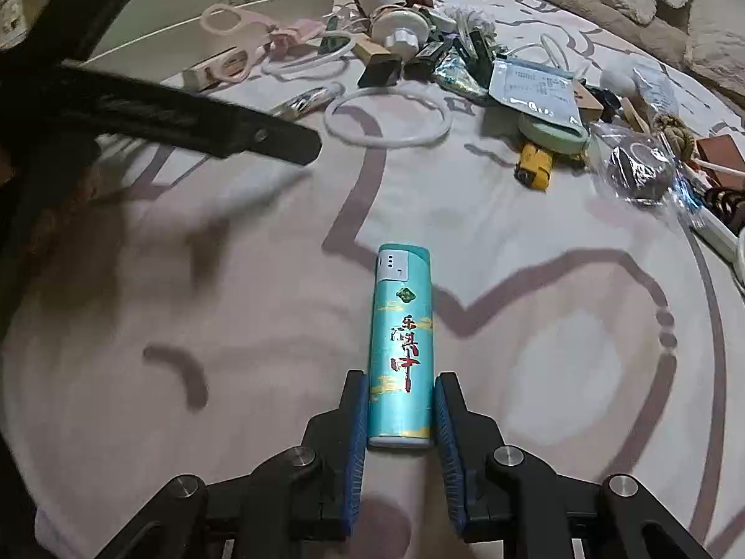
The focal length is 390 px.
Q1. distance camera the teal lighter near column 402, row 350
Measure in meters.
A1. roughly 0.126 m

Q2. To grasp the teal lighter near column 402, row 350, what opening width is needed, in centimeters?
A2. roughly 2.2 cm

